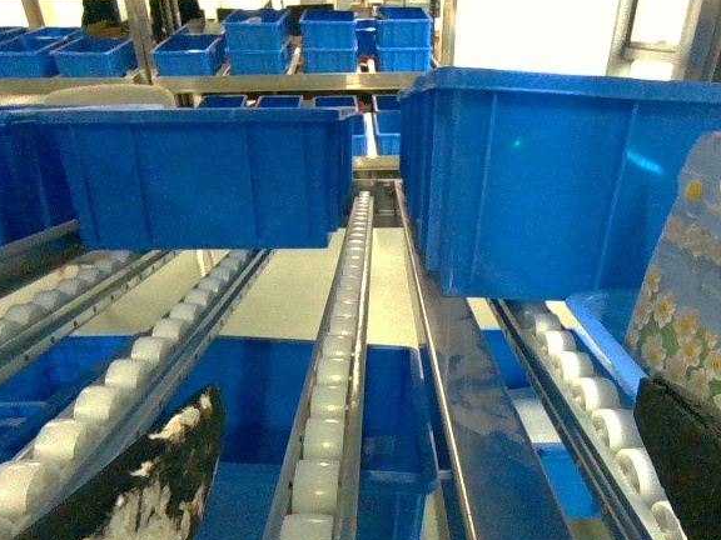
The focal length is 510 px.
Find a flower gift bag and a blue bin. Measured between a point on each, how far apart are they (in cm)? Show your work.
Flower gift bag: at (704, 330), depth ≈ 26.6 cm
Blue bin: at (548, 205), depth ≈ 38.3 cm
Difference in the image plane ≈ 9.7 cm
Depth difference = 38.3 − 26.6 = 11.7 cm
Straight-line distance = √(difference in the image plane² + depth difference²) = √(9.7² + 11.7²) = 15.2 cm
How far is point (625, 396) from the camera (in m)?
0.310
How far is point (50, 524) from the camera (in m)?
0.064
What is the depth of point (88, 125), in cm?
57.2
